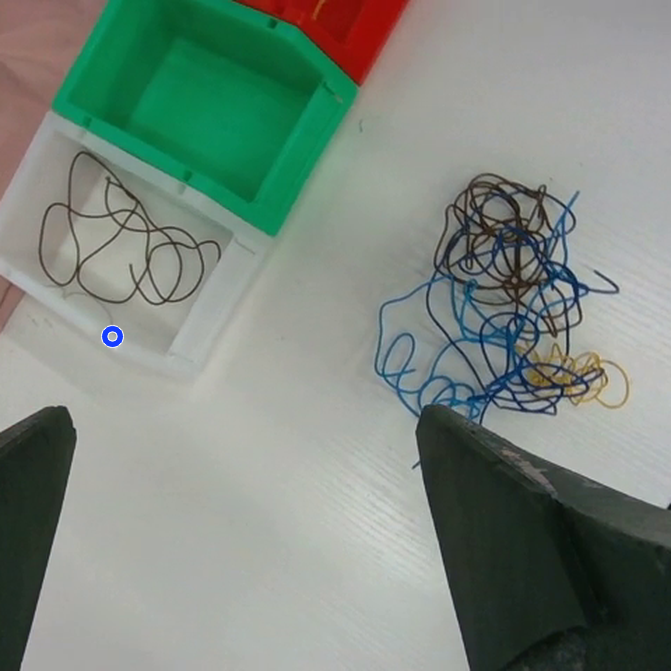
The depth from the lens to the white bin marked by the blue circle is 0.41 metres.
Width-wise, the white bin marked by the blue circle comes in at 0.12 metres.
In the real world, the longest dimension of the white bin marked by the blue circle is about 0.18 metres.
